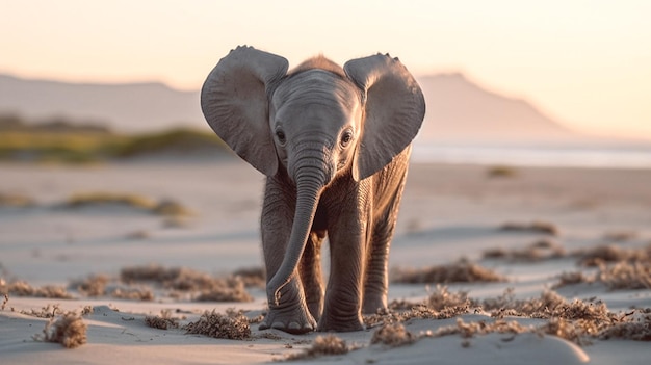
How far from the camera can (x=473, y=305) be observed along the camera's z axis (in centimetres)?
1098

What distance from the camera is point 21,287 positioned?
38.9 feet

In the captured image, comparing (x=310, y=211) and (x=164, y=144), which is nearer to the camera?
(x=310, y=211)

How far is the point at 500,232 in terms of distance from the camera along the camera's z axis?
22031 millimetres

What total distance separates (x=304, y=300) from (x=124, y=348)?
241 centimetres

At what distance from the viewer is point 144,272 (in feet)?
51.2

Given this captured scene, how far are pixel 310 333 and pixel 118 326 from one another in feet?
5.42

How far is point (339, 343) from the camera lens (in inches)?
294

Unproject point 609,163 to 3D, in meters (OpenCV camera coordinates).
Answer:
(14.83, -0.98, 62.81)

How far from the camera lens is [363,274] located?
1078 cm

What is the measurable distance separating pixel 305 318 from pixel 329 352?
231cm

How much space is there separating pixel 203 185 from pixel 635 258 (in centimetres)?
2439

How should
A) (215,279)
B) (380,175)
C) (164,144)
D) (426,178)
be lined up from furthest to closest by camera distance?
1. (164,144)
2. (426,178)
3. (215,279)
4. (380,175)

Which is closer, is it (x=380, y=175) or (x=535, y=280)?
(x=380, y=175)

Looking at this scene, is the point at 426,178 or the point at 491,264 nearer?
the point at 491,264

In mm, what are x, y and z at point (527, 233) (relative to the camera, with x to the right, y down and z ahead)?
(3688, 929, 21969)

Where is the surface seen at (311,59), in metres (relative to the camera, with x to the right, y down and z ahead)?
(-0.12, -1.02, 10.02)

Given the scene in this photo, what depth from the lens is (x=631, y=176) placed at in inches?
1750

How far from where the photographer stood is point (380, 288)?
37.7 ft

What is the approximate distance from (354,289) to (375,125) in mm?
1379

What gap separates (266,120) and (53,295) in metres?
3.38

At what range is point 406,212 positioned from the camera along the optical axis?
2919 cm

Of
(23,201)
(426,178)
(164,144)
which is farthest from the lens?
(164,144)
